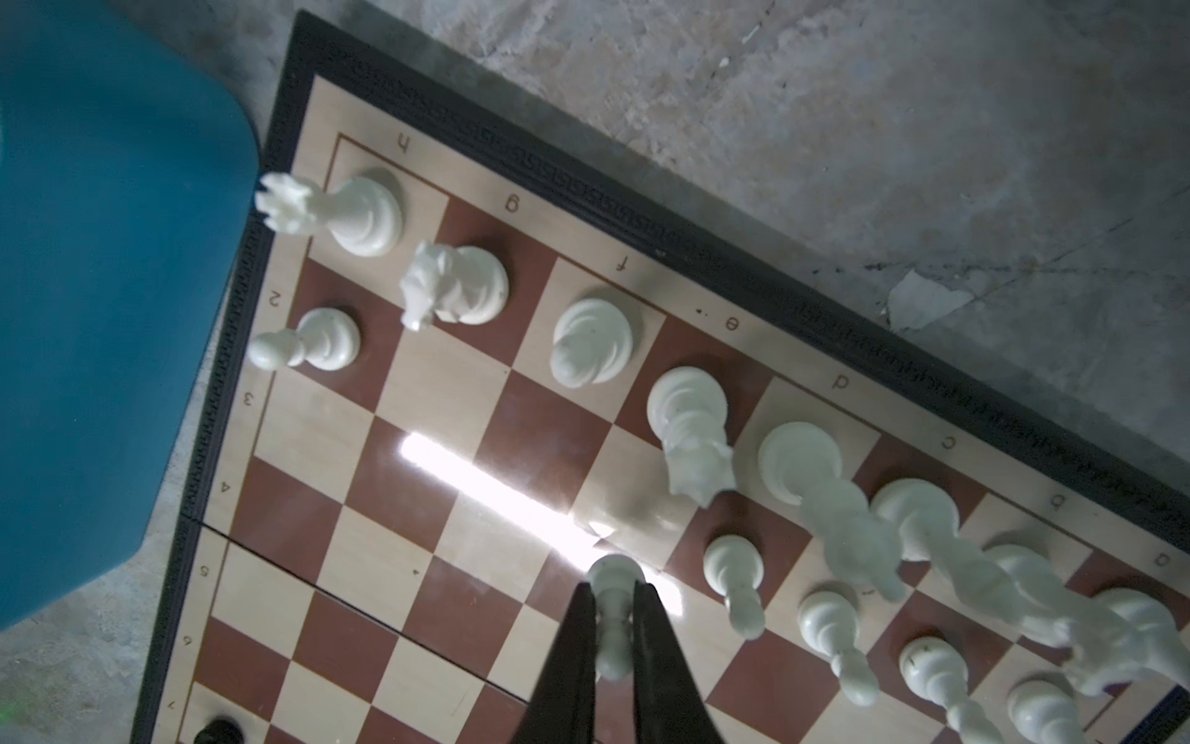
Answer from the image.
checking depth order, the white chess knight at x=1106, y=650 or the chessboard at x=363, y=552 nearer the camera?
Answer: The white chess knight.
